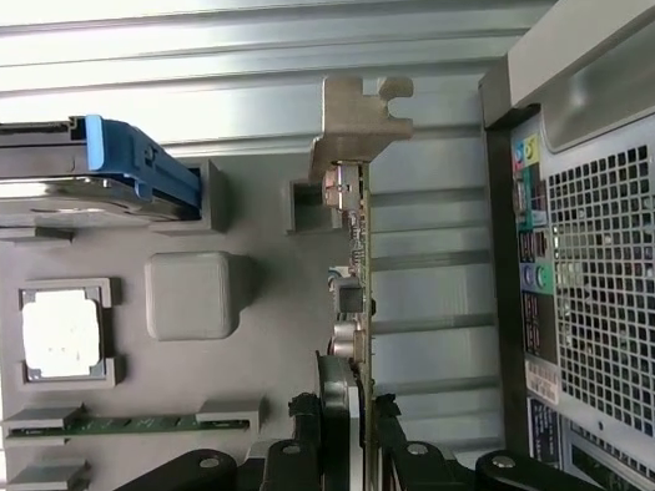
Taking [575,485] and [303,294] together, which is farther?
[303,294]

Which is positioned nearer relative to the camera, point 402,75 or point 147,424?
point 147,424

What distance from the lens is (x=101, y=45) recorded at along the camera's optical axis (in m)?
0.305

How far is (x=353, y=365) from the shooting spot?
0.508 feet

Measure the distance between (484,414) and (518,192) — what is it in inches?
5.46

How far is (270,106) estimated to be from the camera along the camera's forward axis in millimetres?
307

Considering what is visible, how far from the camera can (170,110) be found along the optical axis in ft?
1.002

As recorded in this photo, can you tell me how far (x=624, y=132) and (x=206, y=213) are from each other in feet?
0.630

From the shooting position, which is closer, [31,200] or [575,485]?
[575,485]

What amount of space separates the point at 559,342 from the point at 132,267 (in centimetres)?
24.4

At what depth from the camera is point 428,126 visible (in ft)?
1.014

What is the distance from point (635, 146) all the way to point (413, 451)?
0.150 metres

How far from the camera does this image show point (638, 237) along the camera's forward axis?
7.51 inches

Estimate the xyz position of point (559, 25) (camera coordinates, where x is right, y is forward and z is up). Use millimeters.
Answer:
(96, 206, 91)

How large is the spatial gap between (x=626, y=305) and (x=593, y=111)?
84 mm

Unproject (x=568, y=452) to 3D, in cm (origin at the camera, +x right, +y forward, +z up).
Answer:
(14.2, 28.5, -12.2)

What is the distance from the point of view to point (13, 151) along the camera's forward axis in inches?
5.79

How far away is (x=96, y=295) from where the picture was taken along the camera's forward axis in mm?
282

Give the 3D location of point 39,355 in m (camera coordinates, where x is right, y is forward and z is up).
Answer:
(-0.167, 0.276, -0.064)

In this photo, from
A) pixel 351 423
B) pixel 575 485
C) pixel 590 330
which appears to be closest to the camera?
pixel 575 485

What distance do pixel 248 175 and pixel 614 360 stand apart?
21.4 centimetres

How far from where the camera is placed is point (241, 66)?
30.7 centimetres

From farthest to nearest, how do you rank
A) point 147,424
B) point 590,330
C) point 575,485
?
point 147,424 > point 590,330 > point 575,485
